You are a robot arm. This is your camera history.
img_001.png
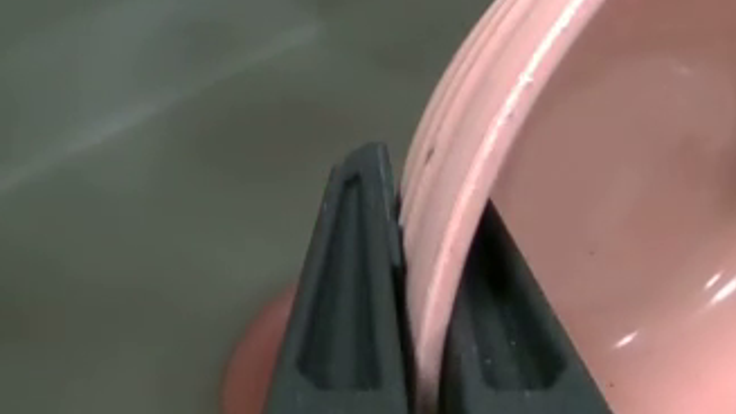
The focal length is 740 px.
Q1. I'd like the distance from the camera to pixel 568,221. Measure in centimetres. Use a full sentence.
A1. Pixel 568,221 has a depth from the camera of 14.9 cm.

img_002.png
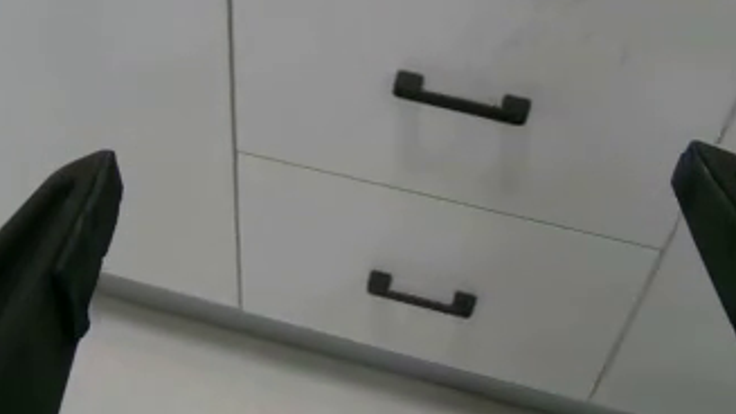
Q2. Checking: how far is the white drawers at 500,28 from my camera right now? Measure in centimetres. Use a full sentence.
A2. The white drawers at 500,28 are at a depth of 52.0 cm.

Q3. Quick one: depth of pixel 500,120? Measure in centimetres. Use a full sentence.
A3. In camera coordinates, pixel 500,120 has a depth of 54.2 cm.

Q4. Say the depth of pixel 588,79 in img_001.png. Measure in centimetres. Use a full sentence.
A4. Pixel 588,79 in img_001.png is at a depth of 13.9 cm.

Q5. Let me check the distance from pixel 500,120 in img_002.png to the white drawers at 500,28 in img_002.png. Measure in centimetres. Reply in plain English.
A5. Straight-line distance, pixel 500,120 in img_002.png to the white drawers at 500,28 in img_002.png: 6.6 cm.

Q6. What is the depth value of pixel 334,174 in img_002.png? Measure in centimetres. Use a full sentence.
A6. Relative to the camera, pixel 334,174 in img_002.png sits at a depth of 63.8 cm.

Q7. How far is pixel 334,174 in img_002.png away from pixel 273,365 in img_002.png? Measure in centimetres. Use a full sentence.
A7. The Euclidean distance from pixel 334,174 in img_002.png to pixel 273,365 in img_002.png measures 30.4 cm.

